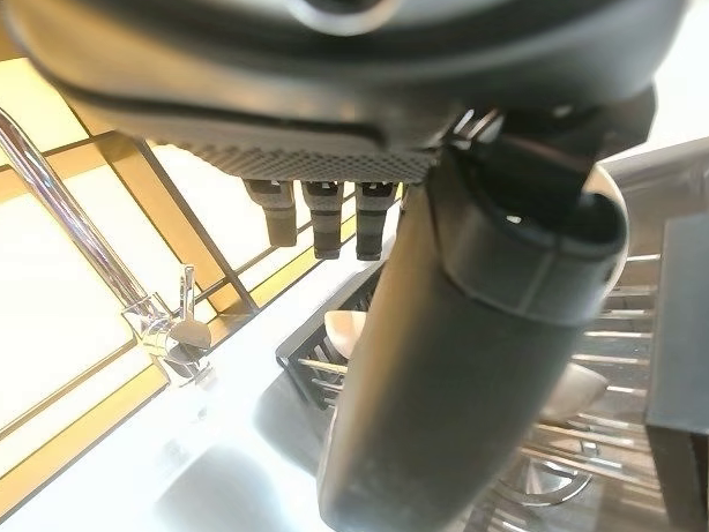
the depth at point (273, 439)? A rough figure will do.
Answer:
Its depth is about 372 millimetres.
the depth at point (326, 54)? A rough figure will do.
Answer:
Its depth is about 43 millimetres.
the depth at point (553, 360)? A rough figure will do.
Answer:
Its depth is about 57 millimetres.
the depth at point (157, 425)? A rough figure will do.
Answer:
Its depth is about 331 millimetres.
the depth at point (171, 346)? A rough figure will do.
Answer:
Its depth is about 385 millimetres.
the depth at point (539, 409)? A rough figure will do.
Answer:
Its depth is about 63 millimetres.
